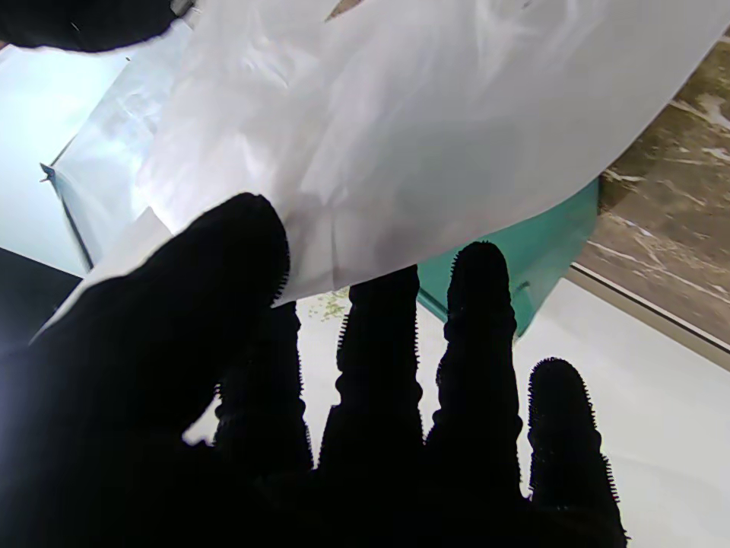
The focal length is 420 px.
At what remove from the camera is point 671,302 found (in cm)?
39.6

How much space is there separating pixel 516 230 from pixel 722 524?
385 millimetres

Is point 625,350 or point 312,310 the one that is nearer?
point 625,350

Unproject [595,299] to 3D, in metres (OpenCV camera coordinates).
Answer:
(0.292, 0.032, 0.536)

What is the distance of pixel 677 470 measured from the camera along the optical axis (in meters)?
0.43

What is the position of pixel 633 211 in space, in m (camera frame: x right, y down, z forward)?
(0.197, -0.046, 0.312)

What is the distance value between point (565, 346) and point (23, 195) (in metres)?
3.01

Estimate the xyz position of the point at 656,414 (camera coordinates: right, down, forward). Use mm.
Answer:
(317, 153, 459)

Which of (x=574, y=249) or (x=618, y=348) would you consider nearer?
(x=574, y=249)

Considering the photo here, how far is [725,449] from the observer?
42.1 cm

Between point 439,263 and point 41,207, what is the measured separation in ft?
10.06

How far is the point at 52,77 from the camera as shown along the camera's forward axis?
209.0 centimetres

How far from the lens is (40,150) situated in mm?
2279

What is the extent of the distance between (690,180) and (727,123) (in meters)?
0.05

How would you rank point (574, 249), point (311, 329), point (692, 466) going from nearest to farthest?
1. point (574, 249)
2. point (692, 466)
3. point (311, 329)

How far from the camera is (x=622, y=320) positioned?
1.682 ft

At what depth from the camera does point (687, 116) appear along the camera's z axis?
8.37 inches

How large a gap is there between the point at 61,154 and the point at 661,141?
2936 mm

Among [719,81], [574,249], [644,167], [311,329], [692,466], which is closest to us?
[719,81]

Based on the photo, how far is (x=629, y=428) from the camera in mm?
464

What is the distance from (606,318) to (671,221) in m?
0.26

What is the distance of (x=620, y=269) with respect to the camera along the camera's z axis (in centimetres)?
41.2

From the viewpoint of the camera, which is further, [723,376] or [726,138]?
[723,376]
